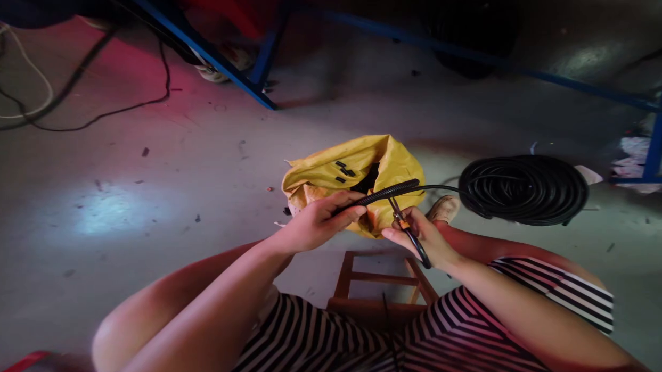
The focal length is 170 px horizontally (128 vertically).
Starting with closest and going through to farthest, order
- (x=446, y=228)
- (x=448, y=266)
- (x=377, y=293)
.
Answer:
(x=448, y=266) < (x=446, y=228) < (x=377, y=293)

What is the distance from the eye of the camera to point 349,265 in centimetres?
60.1

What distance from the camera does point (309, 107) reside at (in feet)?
2.394

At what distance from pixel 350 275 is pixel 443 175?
607 millimetres

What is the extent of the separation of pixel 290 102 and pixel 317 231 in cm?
74.4

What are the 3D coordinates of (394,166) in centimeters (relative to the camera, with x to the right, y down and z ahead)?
(19.9, -8.4, 50.3)

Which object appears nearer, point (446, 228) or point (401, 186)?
point (401, 186)

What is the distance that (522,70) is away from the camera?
0.538 m

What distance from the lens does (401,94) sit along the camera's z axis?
65.9 cm

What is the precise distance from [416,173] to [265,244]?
0.517 m

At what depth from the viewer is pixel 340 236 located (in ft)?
2.293

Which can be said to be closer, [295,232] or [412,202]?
[295,232]

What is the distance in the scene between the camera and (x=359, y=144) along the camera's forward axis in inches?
19.68

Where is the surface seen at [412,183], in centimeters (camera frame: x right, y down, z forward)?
(12.7, -0.5, 24.6)

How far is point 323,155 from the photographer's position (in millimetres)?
535

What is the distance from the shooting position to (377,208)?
1.680 feet

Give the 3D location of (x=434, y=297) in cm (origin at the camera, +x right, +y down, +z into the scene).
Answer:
(29.0, 43.0, 42.7)

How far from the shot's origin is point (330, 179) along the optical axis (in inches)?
23.91

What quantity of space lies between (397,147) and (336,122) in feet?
1.134

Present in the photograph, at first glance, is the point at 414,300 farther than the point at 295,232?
Yes

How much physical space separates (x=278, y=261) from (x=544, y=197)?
0.868m

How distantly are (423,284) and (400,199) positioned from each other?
0.355 metres

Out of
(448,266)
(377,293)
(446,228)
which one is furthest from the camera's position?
(377,293)
